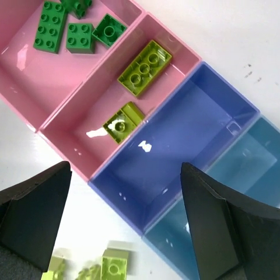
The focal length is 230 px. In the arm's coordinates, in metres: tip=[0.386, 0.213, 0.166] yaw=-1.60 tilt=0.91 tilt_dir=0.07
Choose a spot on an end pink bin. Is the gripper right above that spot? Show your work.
End pink bin: pixel (6, 58)
Spot straight below the gripper: (144, 157)
Gap right in the image: about -0.190 m
Gap up in the image: about 0.136 m
Image right, in the arm's axes = (cos(yaw), sin(yaw)) = (cos(-1.60), sin(-1.60)) = (-0.029, -1.000)
Image up, in the arm's axes = (-sin(yaw), cos(yaw)) = (1.000, -0.029)
Move = gap right * image right + gap up * image up = -0.190 * (-0.029, -1.000) + 0.136 * (1.000, -0.029) = (0.142, 0.186) m
Target = tip + move = (0.386, 0.213) + (0.142, 0.186) = (0.528, 0.399) m
Distance to move = sqrt(0.142^2 + 0.186^2) = 0.234 m
Lined up (within 0.02 m)? 0.234 >= 0.02, so no
